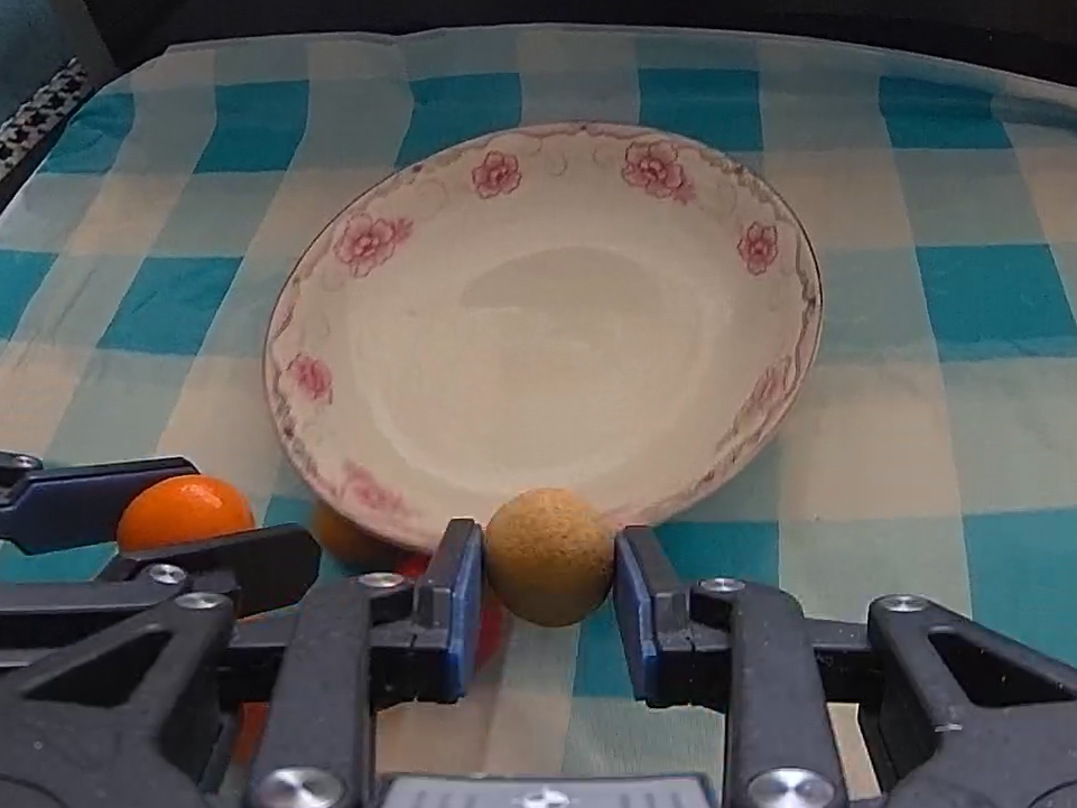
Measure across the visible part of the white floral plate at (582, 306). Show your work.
Physical span: about 18.0 cm
Edge pixels: (264, 362), (820, 298)
Span in pixels = sqrt((820 - 264)^2 + (362 - 298)^2) = 560 px
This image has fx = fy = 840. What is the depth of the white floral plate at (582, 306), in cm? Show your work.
Distance from the camera = focal length * physical span / span in pixels = 840 * 18.0 / 560 = 27.0 cm
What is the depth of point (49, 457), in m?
0.294
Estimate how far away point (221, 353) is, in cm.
31.9
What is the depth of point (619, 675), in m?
0.216
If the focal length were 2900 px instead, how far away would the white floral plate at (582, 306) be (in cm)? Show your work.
Distance from the camera = focal length * physical span / span in pixels = 2900 * 18.0 / 560 = 93.2 cm
